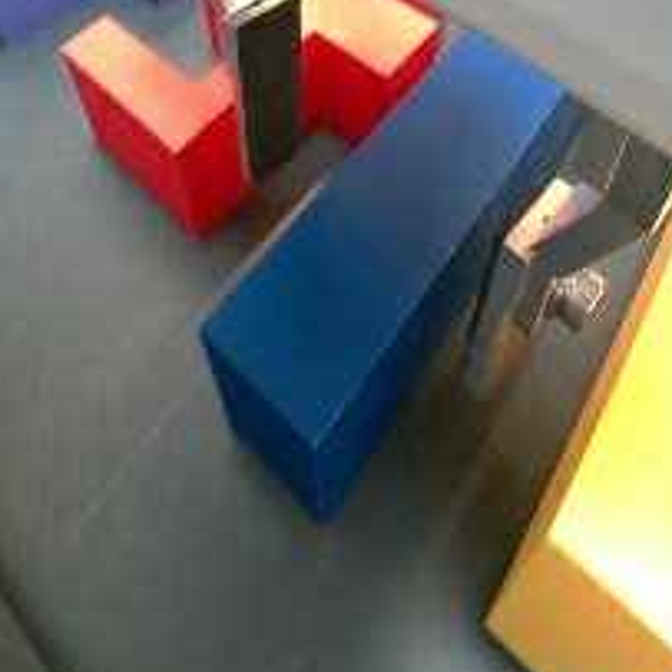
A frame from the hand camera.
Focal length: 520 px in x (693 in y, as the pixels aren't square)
### What's the distance to pixel 104,150 from the camera position (millimetres)?
206 mm

### Along the viewing direction, how far away is pixel 610,375 (millimetres)?
112 mm

### Give me the range from the camera to pixel 345,491. Report lengths in millimetres.
140 mm

### Pixel 286,614 or pixel 157,173: which one is farther away from the camera?
pixel 157,173

### Need depth of pixel 61,395 from the camera. Report lengths in millimetres.
157 mm

